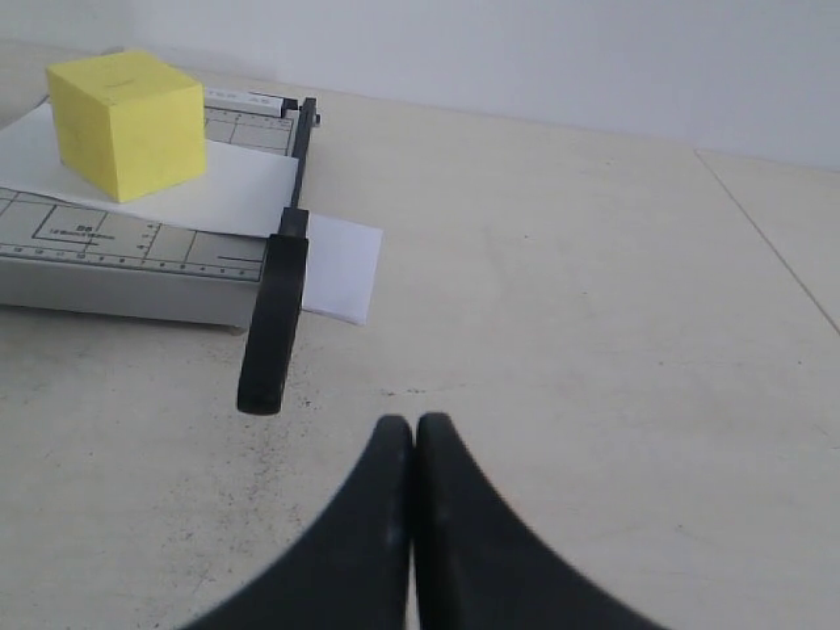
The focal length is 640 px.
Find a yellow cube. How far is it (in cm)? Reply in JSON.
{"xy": [127, 124], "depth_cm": 35.5}
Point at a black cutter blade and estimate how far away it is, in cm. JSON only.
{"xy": [277, 295], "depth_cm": 29.5}
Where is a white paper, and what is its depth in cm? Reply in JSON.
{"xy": [223, 197], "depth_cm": 40.1}
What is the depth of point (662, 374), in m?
0.40
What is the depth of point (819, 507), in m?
0.34
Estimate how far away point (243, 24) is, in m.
0.61
